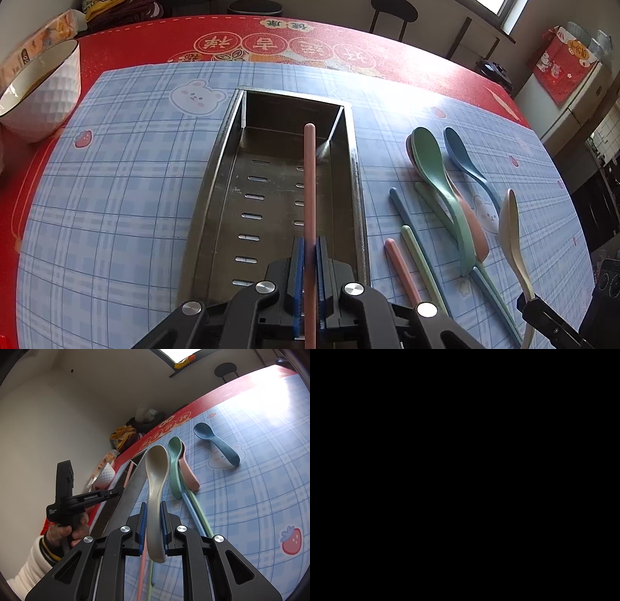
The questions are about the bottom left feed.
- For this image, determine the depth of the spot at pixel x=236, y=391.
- Depth: 22.8 centimeters.
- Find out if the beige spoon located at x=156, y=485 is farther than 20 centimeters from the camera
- No
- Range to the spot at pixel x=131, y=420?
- 117.8 centimeters or so.
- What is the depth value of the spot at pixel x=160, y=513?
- 11.1 centimeters from the camera.
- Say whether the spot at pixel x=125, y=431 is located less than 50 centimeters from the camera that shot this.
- No
